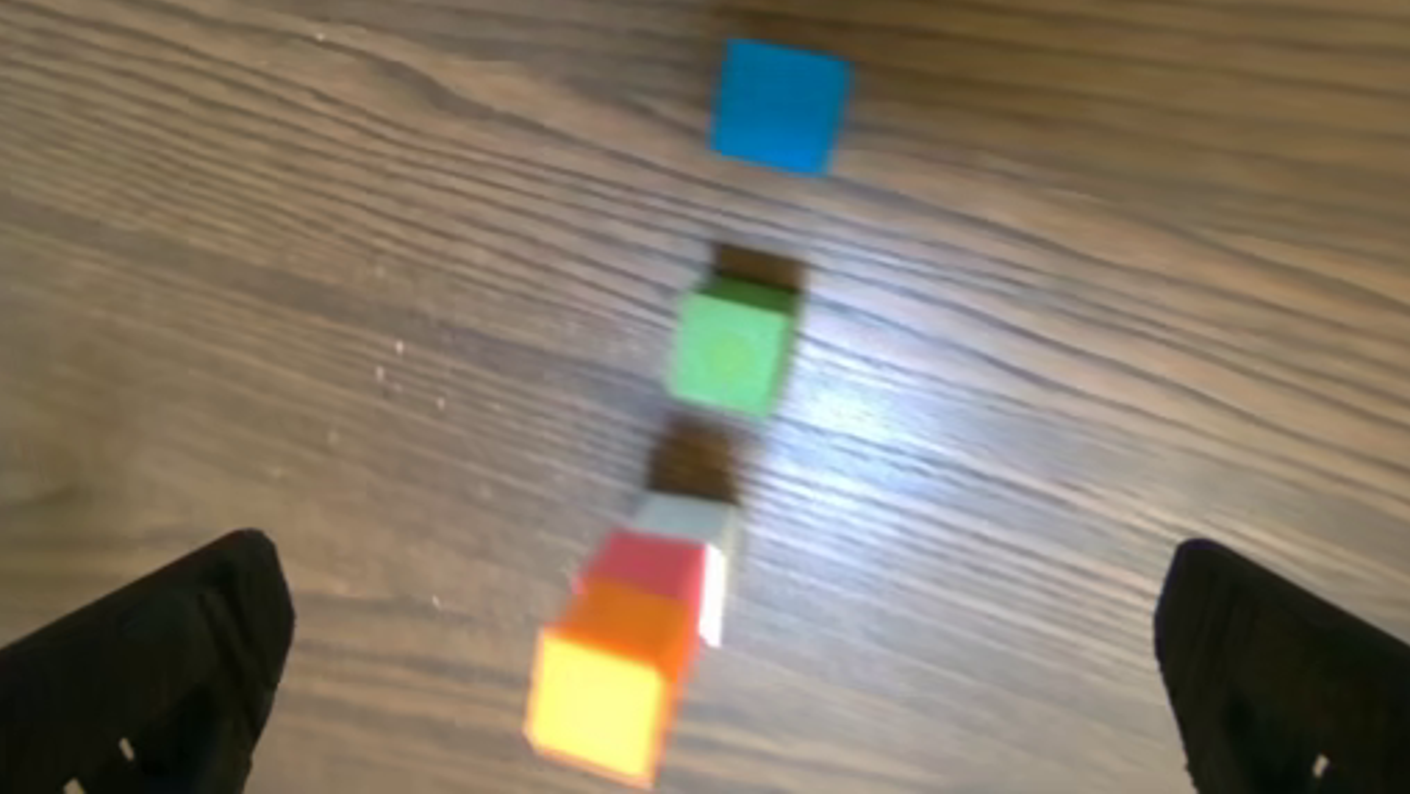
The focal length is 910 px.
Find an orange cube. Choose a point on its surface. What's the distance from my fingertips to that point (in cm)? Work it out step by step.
Where the fingertips would meet: pixel (720, 583), depth ≈ 9.9 cm
Orange cube: pixel (620, 645), depth ≈ 18.6 cm
Forward = object depth - fingertip depth = 18.6 - 9.9 = 8.7 cm
Right of the fingertips ≈ -2.0 cm
Down from the fingertips ≈ 3.9 cm
Straight-line distance = sqrt(forward^2 + right^2 + down^2) = sqrt(8.7^2 + (-2.0)^2 + 3.9^2) = 9.7 cm
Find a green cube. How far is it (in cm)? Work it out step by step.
Position in the image: (736, 312)
Opposite edges: (678, 334), (790, 356)
Size in pixels = sqrt((790 - 678)^2 + (356 - 334)^2) = 114 px
Real size ≈ 2.7 cm
Depth = focal length * real size / size in pixels = 910 * 2.7 / 114 = 21.6 cm
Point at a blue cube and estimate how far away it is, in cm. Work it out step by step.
Position in the image: (786, 87)
Opposite edges: (720, 95), (840, 120)
Size in pixels = sqrt((840 - 720)^2 + (120 - 95)^2) = 123 px
Real size ≈ 2.8 cm
Depth = focal length * real size / size in pixels = 910 * 2.8 / 123 = 20.7 cm
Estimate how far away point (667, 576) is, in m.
0.212
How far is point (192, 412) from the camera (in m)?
0.285
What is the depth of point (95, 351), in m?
0.289
